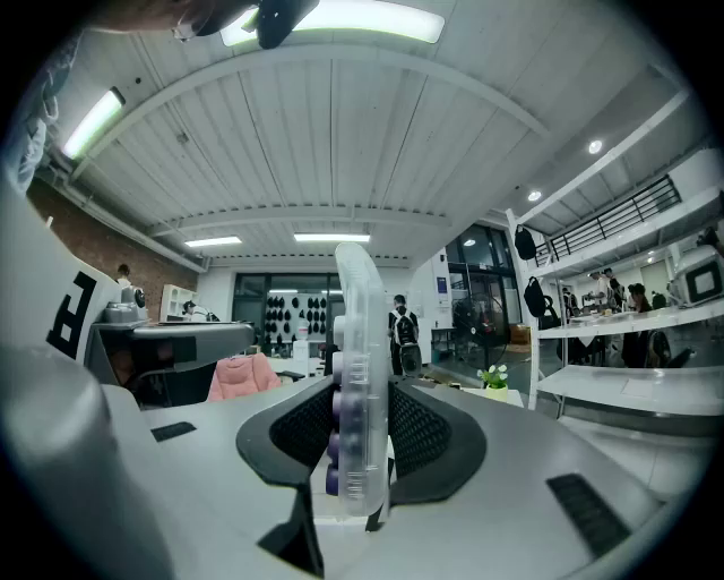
<question>Would the spot at (365, 145) be more than 3 m from the camera in this shot? (yes/no)</question>
<answer>no</answer>
<question>Say how far the spot at (361, 212) is from the spot at (451, 312).</question>
<answer>The 3D distance between the spot at (361, 212) and the spot at (451, 312) comes to 3.4 m.</answer>
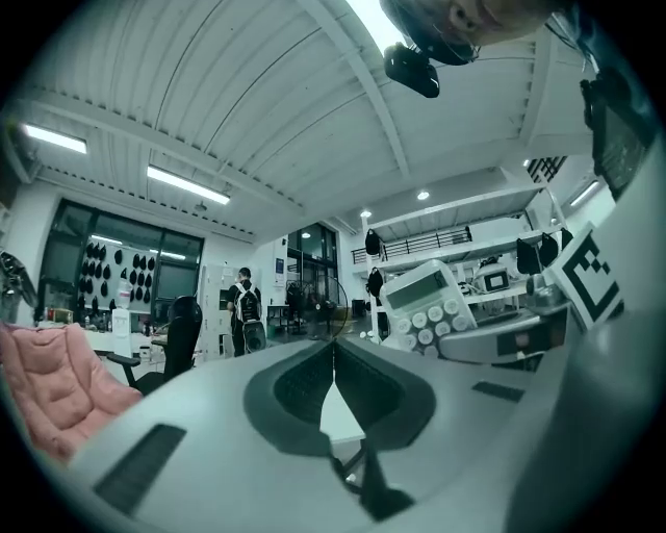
<question>Would the spot at (376, 175) be more than 1 m from the camera in this shot? (yes/no)</question>
<answer>yes</answer>
<question>Say how far the spot at (240, 260) is from the spot at (376, 175).</question>
<answer>The 3D distance between the spot at (240, 260) and the spot at (376, 175) comes to 3.5 m.</answer>
